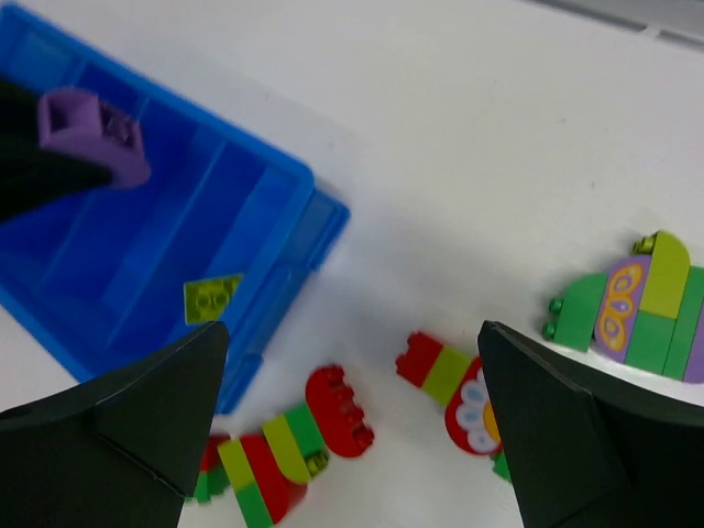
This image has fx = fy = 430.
How far forward until the jaws are level with the blue tray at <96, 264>?
=> Roughly 6.6in
What's the spacing between the jaw tips and the green brick at <651, 336>?
=> Roughly 7.4in
Say whether the arm needs to shift left or right to align with the blue tray.
=> Left
